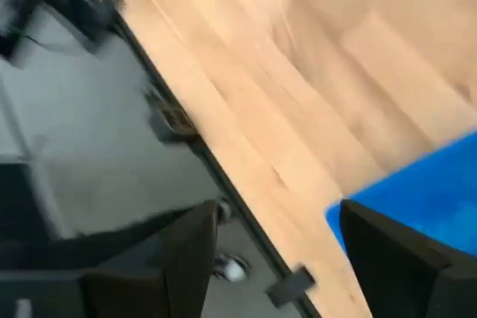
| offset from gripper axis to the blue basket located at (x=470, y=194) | 0.176 m right and 0.059 m down |
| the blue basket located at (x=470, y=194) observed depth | 0.248 m |
